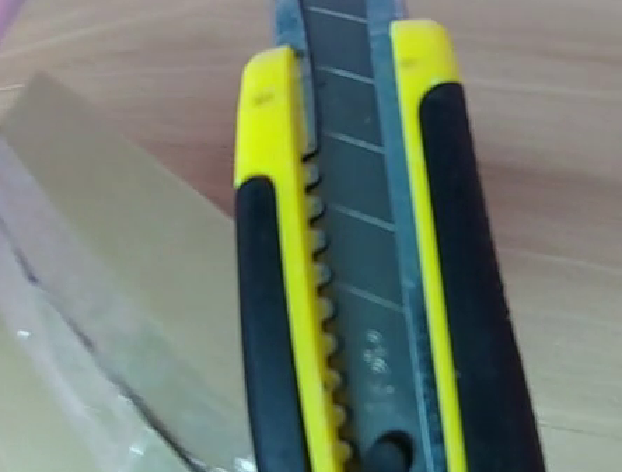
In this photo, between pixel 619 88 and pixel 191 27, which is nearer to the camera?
pixel 619 88

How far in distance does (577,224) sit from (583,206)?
0.041ft

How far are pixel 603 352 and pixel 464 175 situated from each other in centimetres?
26.7

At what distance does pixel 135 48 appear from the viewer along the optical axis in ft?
1.68

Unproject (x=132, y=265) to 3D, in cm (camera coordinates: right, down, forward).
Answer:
(-6.4, 0.9, 20.3)

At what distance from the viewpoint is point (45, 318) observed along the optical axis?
211mm

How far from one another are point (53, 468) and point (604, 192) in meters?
0.32

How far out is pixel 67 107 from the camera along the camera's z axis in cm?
25.5

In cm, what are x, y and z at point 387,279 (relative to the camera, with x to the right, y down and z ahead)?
(0.9, 0.5, 6.8)

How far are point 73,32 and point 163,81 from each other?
190mm

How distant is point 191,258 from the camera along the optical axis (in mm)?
195

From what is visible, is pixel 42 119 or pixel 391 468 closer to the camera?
pixel 391 468

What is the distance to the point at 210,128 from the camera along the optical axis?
435 mm

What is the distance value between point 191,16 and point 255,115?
1.556 ft

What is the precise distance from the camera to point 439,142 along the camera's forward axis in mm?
67

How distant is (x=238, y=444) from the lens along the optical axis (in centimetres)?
16.3

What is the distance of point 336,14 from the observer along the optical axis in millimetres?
80

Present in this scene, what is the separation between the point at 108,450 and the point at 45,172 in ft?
0.42

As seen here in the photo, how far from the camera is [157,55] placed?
0.49 meters

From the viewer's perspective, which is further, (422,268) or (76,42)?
(76,42)

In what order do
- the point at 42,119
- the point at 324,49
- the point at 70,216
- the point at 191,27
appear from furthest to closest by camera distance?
the point at 191,27 > the point at 42,119 > the point at 70,216 > the point at 324,49

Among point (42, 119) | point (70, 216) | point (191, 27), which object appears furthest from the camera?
point (191, 27)

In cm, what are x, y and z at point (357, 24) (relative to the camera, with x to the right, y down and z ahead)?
(0.6, -3.0, 7.9)
